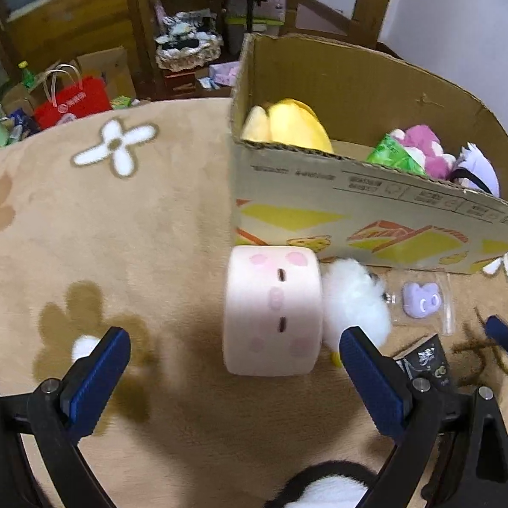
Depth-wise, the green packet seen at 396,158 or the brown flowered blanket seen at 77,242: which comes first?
The green packet.

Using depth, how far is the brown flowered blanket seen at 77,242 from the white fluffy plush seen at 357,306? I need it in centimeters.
21.5 cm.

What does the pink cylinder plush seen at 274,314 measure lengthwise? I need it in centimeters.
7.3 cm.

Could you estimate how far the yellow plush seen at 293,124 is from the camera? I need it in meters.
0.137 m.

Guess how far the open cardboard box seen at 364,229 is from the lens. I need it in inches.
5.5 in.

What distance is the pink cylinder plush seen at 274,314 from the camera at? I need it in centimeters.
12.7 cm.

